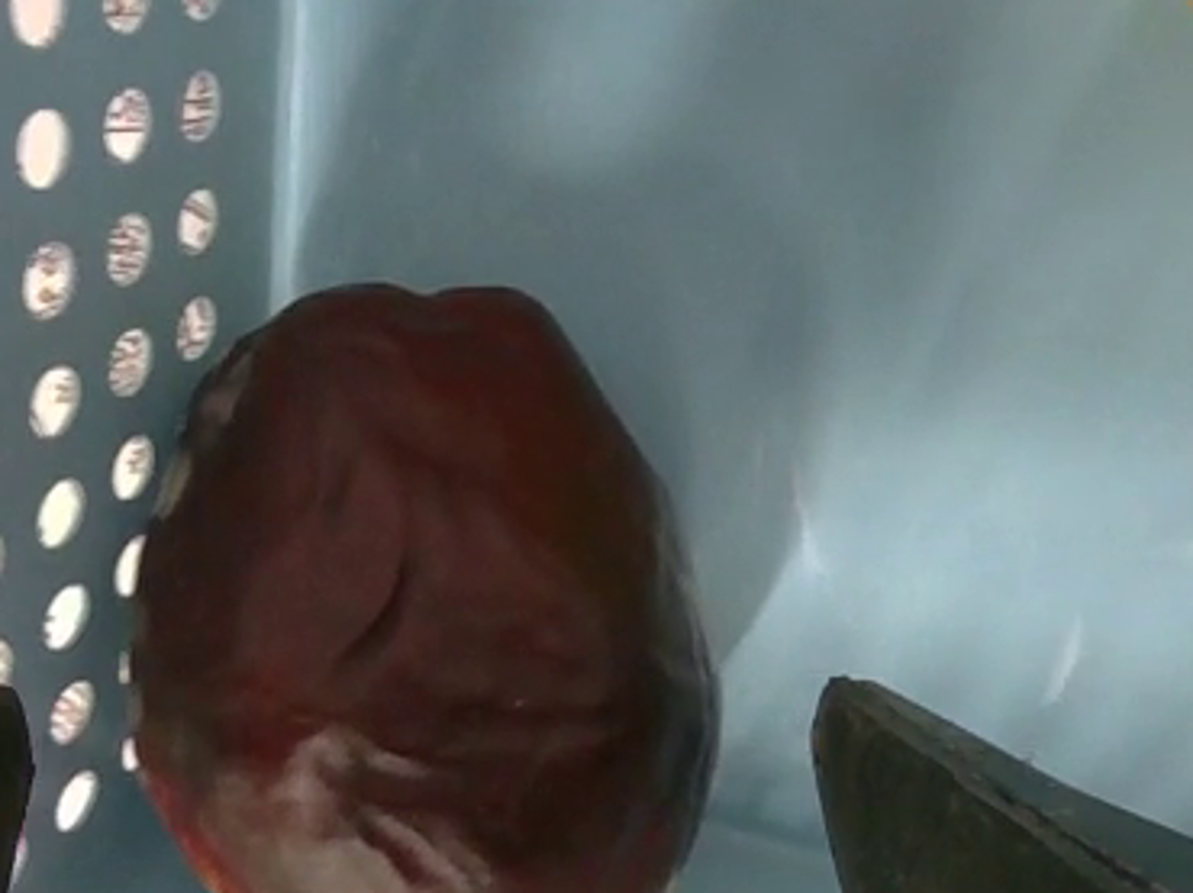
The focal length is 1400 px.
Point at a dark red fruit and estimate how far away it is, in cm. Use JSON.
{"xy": [417, 659], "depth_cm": 14.8}
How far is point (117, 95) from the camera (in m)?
0.161
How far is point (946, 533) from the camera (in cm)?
18.8
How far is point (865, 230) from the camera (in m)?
0.175
